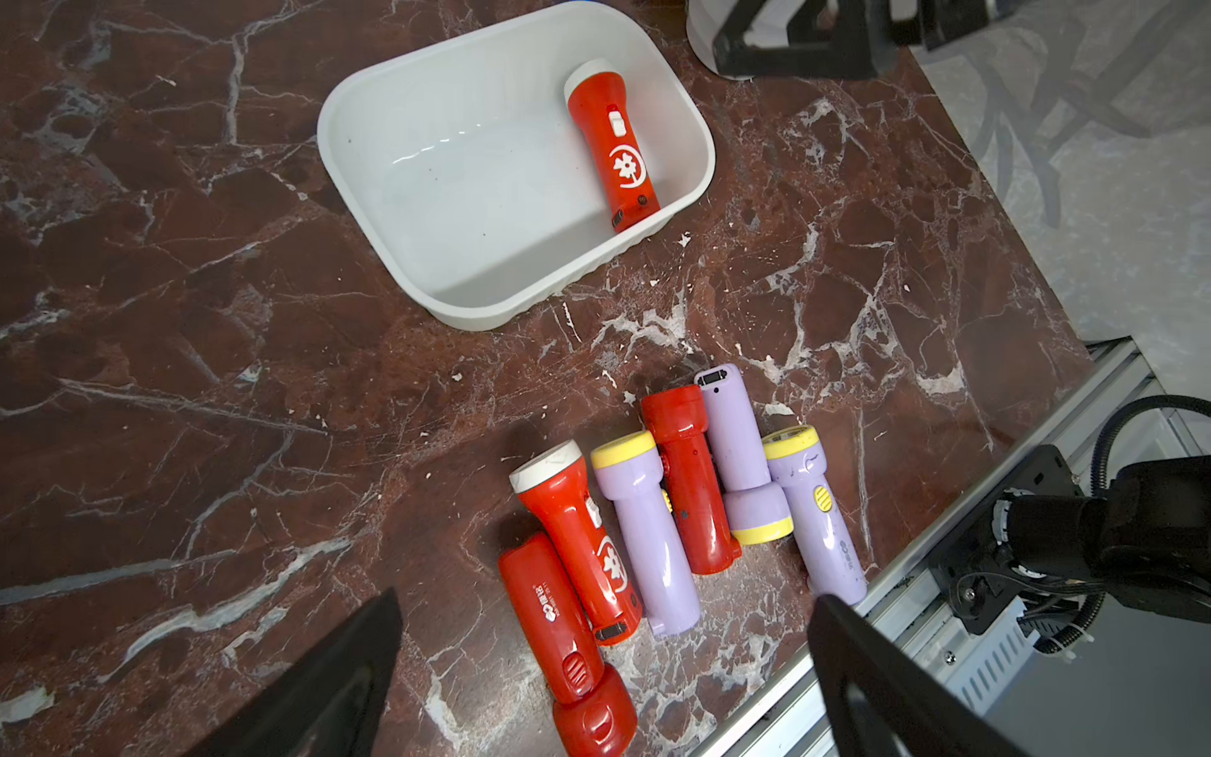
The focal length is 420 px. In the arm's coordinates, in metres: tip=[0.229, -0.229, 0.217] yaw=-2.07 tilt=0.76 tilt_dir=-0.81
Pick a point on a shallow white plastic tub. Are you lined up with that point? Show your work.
Shallow white plastic tub: pixel (451, 143)
Where the gripper would land if it went straight down: (517, 533)
Gap right in the image ≈ -0.062 m
Gap up in the image ≈ 0.269 m
Image right, in the arm's axes = (cos(yaw), sin(yaw)) = (cos(-2.07), sin(-2.07)) = (-0.479, -0.878)
Image up, in the arm's axes = (-sin(yaw), cos(yaw)) = (0.878, -0.479)
Move = gap right × image right + gap up × image up = -0.062 × (-0.479, -0.878) + 0.269 × (0.878, -0.479) = (0.266, -0.074) m
New position = tip + move = (0.229, -0.229) + (0.266, -0.074) = (0.495, -0.303) m
Distance to move = √(0.266² + (-0.074)²) = 0.276 m
Lined up (within 0.02 m)? 0.276 ≥ 0.02, so no
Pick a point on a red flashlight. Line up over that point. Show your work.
Red flashlight: pixel (675, 411)
Where the gripper would land if it went straight down: (517, 533)
Gap right in the image ≈ 0.099 m
Gap up in the image ≈ 0.075 m
Image right, in the arm's axes = (cos(yaw), sin(yaw)) = (cos(-2.07), sin(-2.07)) = (-0.479, -0.878)
Image up, in the arm's axes = (-sin(yaw), cos(yaw)) = (0.878, -0.479)
Move = gap right × image right + gap up × image up = 0.099 × (-0.479, -0.878) + 0.075 × (0.878, -0.479) = (0.018, -0.123) m
New position = tip + move = (0.229, -0.229) + (0.018, -0.123) = (0.247, -0.352) m
Distance to move = √(0.018² + (-0.123)²) = 0.124 m
Lined up before the move (within 0.02 m)? 0.124 ≥ 0.02, so no
